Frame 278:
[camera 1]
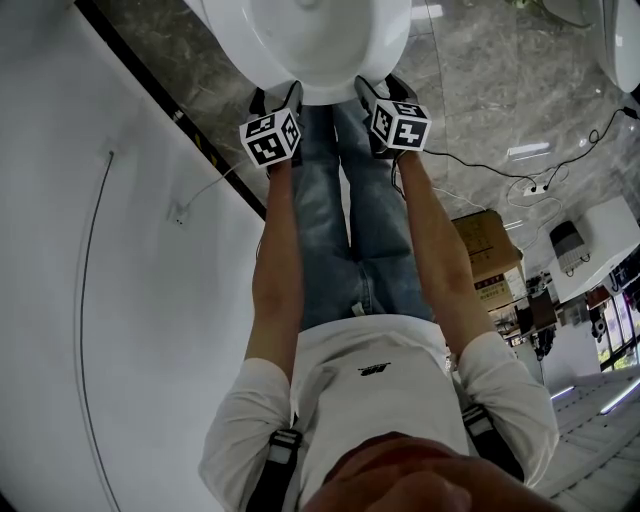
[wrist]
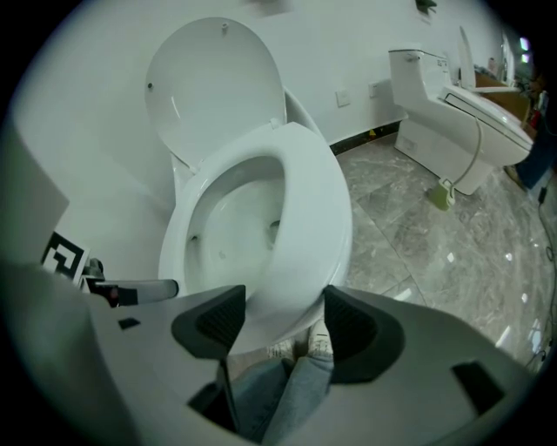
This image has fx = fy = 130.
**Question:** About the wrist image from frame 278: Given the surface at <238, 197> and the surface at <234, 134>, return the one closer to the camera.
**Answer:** The surface at <234, 134>.

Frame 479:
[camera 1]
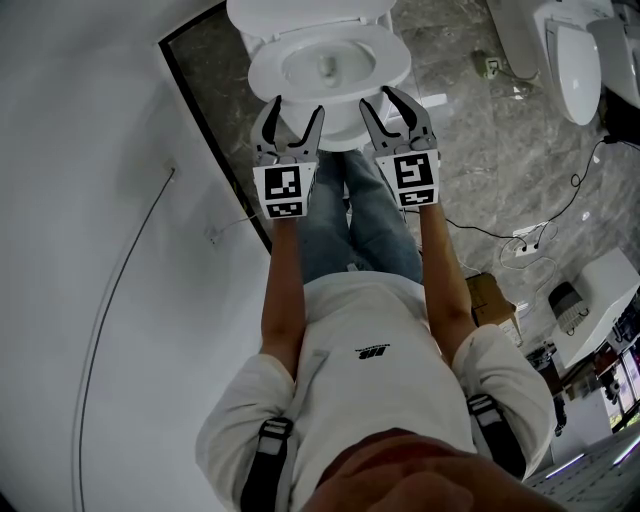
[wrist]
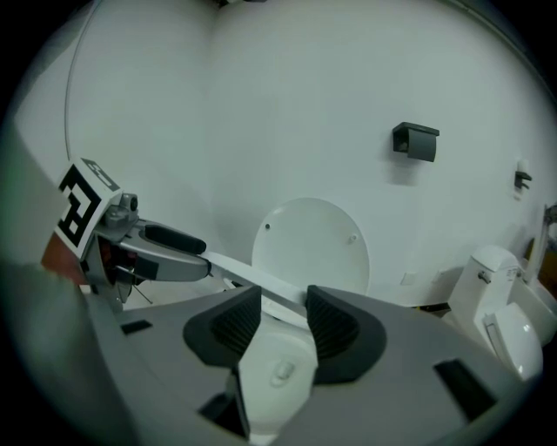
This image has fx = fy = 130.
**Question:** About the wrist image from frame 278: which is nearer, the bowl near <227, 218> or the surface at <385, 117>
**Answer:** The bowl near <227, 218>.

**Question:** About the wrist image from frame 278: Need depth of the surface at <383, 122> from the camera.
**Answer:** 26.3 inches.

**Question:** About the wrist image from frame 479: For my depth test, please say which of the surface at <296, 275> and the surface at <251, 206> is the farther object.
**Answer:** The surface at <251, 206>.

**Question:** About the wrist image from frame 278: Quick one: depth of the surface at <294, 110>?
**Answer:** 10.0 inches.

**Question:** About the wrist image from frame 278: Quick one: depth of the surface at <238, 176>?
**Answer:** 13.0 inches.

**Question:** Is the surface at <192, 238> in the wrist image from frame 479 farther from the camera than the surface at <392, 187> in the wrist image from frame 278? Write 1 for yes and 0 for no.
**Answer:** 0

